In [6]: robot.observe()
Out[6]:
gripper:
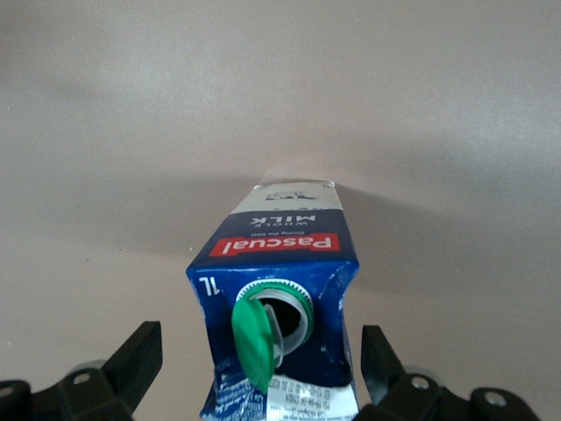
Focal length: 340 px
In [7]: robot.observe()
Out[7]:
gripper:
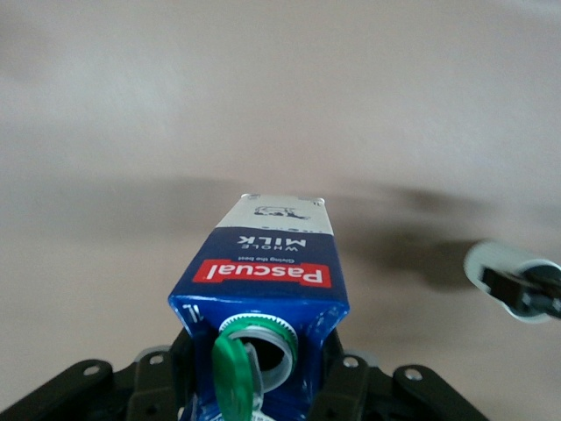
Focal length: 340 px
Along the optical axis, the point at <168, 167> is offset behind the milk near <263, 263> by 321 millimeters.
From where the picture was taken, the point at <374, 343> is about 539 millimeters away.
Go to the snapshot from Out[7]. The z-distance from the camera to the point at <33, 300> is 514 millimeters.
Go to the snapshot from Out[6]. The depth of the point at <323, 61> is 284 millimeters.
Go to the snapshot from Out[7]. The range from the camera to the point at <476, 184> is 483 millimeters.
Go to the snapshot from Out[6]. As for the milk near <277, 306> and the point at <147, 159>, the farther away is the point at <147, 159>.
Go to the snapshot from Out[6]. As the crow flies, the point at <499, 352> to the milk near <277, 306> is 331 millimeters.
